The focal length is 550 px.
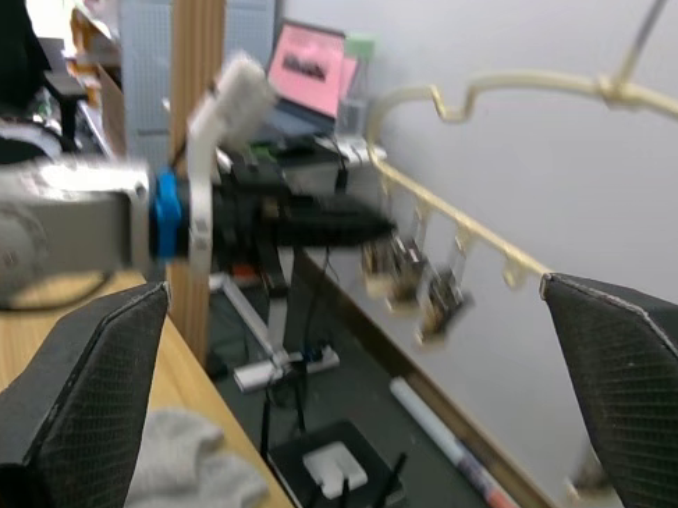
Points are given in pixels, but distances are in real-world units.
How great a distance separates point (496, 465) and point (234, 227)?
3.862 ft

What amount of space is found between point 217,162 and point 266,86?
4.9 cm

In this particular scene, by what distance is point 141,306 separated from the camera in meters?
0.090

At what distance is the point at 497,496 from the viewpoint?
122.8 cm

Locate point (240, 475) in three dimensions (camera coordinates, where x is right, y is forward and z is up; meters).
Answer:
(-0.077, 0.423, -0.172)

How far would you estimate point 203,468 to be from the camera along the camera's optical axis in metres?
0.425

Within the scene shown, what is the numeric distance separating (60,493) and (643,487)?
0.256 ft

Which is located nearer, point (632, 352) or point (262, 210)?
point (632, 352)

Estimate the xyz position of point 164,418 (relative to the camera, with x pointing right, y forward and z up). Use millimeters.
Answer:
(-149, 462, -141)

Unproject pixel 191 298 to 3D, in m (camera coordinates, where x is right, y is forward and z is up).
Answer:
(-0.168, 0.615, -0.050)

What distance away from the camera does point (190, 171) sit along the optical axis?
11.59 inches

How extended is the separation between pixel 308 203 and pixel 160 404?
272 mm

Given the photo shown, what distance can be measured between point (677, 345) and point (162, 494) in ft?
1.335

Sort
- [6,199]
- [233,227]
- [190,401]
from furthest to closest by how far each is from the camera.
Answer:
[190,401]
[233,227]
[6,199]

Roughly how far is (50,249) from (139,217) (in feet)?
0.152

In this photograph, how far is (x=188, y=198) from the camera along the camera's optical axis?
29.3 centimetres

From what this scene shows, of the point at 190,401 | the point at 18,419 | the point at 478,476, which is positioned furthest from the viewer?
the point at 478,476

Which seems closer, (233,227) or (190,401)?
(233,227)

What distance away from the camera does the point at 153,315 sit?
0.316 feet

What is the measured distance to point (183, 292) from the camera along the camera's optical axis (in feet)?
1.993

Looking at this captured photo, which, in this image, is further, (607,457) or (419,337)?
(419,337)

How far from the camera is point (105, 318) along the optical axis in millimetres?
78

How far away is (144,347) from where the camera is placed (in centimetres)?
9.1
